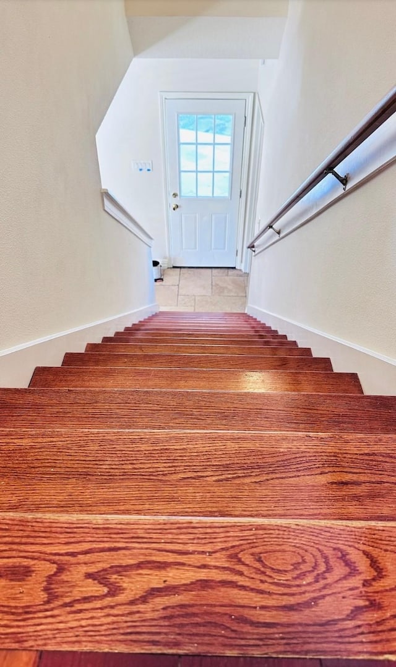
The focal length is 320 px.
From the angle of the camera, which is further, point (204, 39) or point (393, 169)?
point (204, 39)

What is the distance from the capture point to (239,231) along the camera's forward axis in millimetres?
4766

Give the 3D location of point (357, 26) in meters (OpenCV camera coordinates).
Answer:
(0.64, -1.23, 1.27)

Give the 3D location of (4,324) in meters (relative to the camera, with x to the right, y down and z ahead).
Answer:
(-0.62, -0.03, 1.02)

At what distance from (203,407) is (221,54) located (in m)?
3.16

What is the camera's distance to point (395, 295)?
3.24 ft

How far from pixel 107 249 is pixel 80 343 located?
0.73 metres

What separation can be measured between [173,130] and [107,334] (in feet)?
11.1

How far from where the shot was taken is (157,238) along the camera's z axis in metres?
4.90

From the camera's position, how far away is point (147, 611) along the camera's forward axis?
0.42 metres

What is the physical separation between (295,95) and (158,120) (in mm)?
2483

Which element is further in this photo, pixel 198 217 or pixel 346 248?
pixel 198 217

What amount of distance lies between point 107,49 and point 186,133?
2440mm

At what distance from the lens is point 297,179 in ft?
7.04

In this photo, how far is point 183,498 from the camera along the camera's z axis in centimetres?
59

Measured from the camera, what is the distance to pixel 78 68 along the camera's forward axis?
1.50 m

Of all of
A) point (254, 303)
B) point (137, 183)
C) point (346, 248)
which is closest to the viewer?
point (346, 248)

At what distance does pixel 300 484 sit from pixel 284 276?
188cm

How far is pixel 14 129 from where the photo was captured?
3.33 ft

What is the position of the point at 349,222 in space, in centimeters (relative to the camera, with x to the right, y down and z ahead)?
(61, -44, 127)

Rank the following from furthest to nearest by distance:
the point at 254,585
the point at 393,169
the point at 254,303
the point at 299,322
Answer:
the point at 254,303 → the point at 299,322 → the point at 393,169 → the point at 254,585

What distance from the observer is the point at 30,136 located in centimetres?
111

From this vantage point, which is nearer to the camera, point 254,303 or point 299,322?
point 299,322
